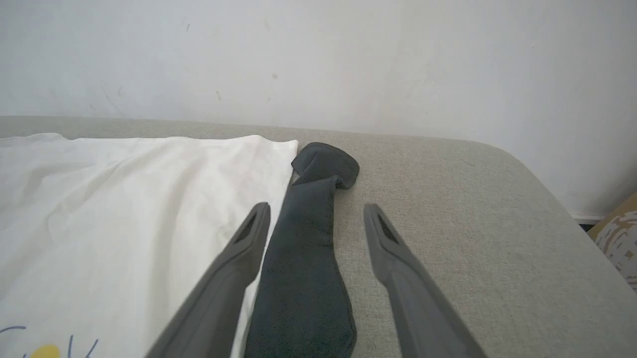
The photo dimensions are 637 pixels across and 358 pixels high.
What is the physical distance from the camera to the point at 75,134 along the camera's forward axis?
1.199 feet

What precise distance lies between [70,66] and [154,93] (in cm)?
18.1

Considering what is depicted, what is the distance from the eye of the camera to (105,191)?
0.26m

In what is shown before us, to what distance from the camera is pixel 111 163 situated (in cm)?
29.3

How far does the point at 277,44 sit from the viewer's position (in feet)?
1.48

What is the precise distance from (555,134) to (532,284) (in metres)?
0.50

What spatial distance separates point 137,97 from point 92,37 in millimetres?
130

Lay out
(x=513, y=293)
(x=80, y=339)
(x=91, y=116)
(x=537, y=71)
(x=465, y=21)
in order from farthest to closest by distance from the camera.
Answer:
(x=91, y=116), (x=537, y=71), (x=465, y=21), (x=513, y=293), (x=80, y=339)

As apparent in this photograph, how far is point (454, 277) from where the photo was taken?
0.22 m

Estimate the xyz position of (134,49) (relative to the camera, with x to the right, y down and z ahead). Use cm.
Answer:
(-35.6, -25.3, 47.1)

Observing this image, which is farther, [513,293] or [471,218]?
[471,218]

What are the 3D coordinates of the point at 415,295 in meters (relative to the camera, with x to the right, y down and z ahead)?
(0.028, 0.033, 0.068)

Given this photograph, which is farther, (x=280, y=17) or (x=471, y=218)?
(x=280, y=17)

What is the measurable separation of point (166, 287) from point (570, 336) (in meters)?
0.33

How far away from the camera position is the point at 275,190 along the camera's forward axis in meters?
0.28

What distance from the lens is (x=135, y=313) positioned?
175 mm

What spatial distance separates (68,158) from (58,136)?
0.07 m

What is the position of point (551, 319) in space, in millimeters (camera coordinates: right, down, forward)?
(197, 119, 194)

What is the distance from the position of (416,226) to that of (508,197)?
15.5 cm

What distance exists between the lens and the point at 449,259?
0.754ft

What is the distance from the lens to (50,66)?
505 millimetres

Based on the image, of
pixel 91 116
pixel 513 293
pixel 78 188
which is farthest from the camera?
pixel 91 116

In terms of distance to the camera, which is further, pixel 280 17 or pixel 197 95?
pixel 197 95
